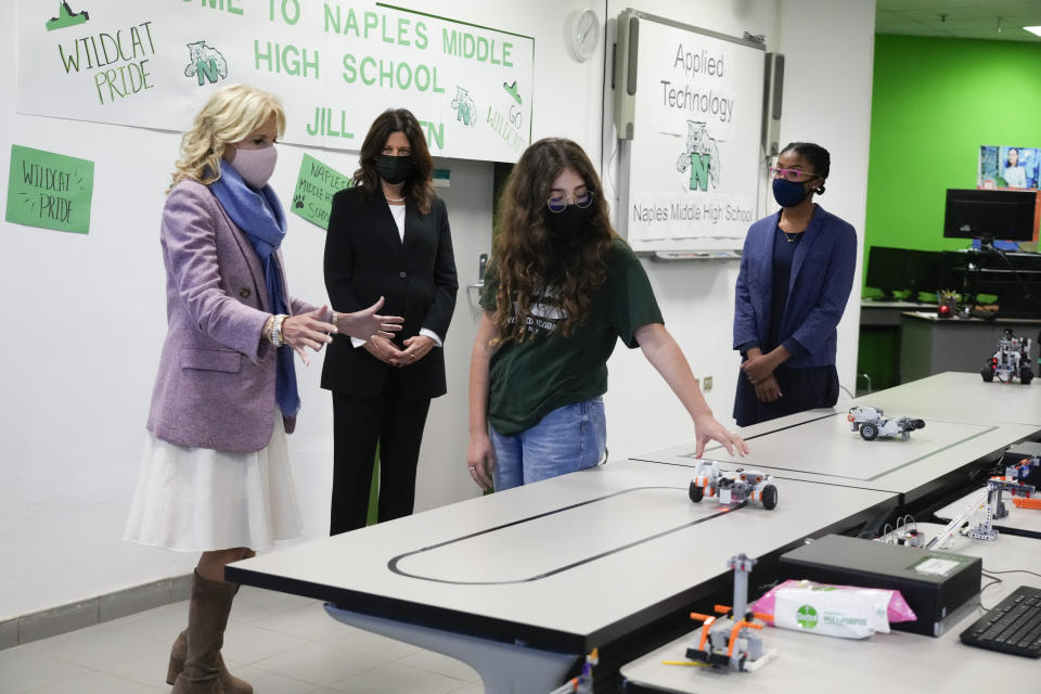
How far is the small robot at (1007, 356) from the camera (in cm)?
461.3
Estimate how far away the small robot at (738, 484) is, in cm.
238.1
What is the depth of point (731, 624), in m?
1.60
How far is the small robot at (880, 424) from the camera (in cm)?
318.9
